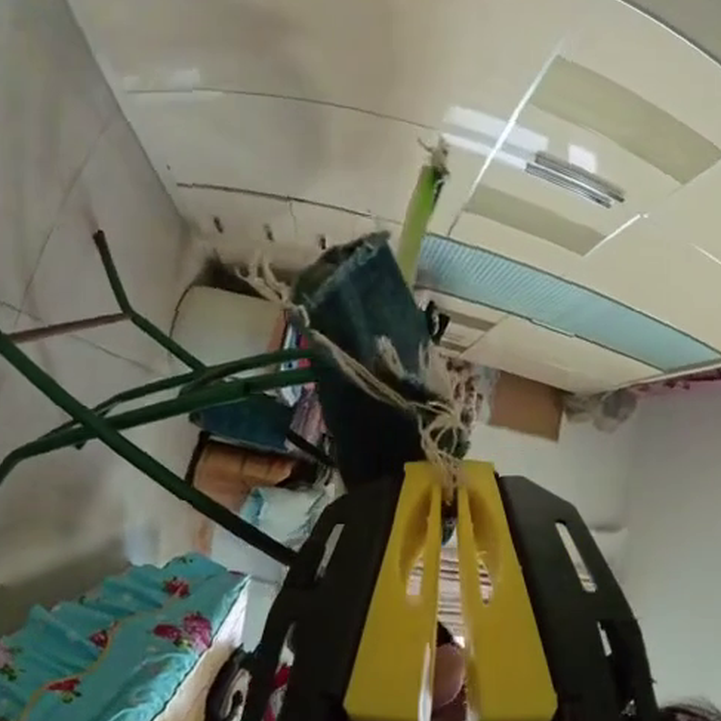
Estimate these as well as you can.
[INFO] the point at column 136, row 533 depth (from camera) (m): 1.619
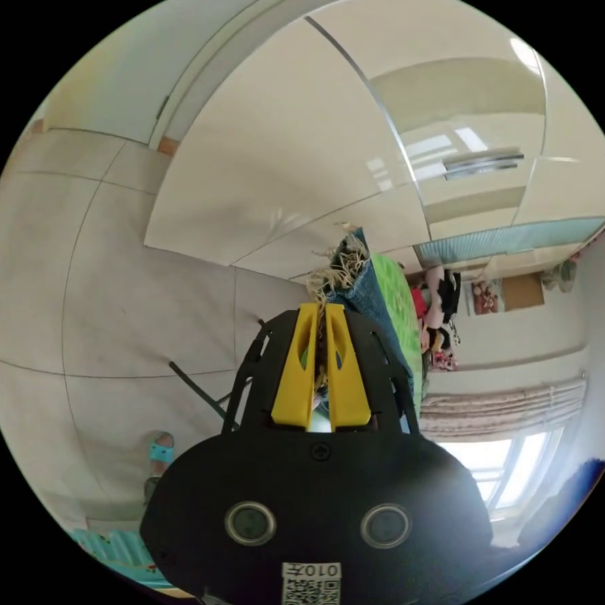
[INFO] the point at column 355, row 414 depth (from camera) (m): 0.060
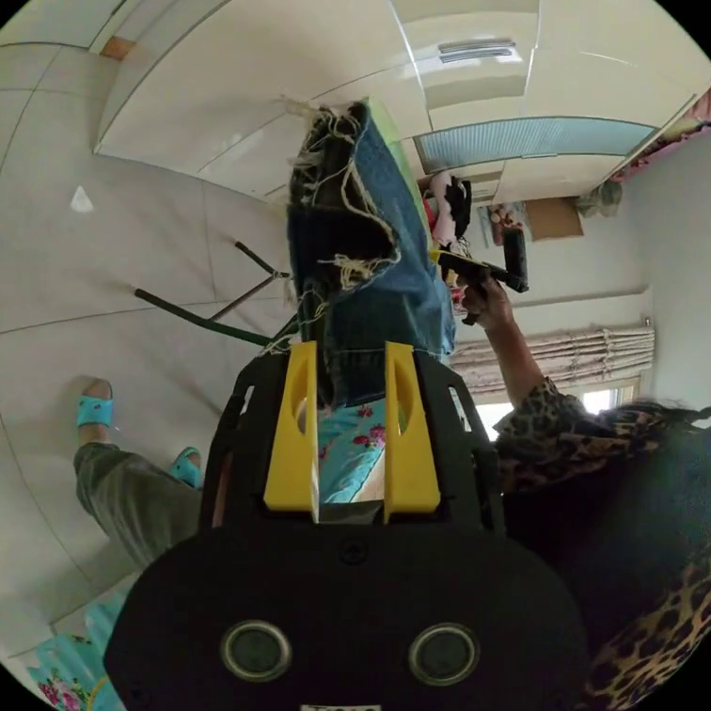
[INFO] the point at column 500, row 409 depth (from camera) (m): 2.964
